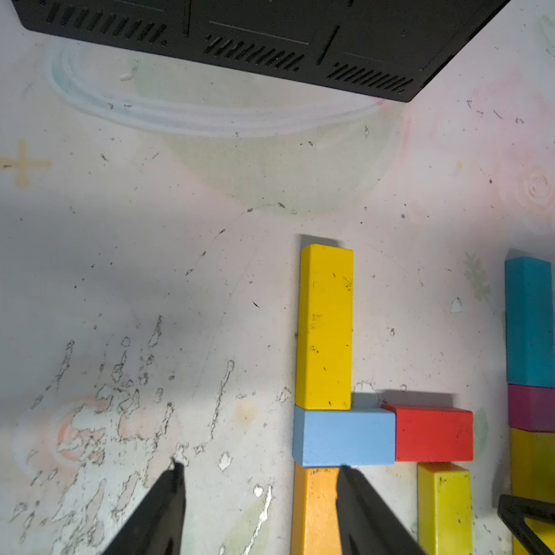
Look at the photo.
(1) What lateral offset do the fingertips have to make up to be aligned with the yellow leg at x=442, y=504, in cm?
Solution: Just about 11.1 cm to the right.
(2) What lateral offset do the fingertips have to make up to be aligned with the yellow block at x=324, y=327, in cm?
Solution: Just about 3.7 cm to the right.
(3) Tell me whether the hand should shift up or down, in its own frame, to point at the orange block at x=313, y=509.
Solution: Move the gripper down.
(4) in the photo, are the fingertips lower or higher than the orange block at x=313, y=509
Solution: The fingertips are higher in the photo.
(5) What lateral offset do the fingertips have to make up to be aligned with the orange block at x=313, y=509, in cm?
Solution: Just about 2.8 cm to the right.
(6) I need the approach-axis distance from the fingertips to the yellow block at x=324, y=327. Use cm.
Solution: 9.1 cm more.
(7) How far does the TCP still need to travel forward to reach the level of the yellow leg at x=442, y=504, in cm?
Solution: Approximately 5.2 cm.
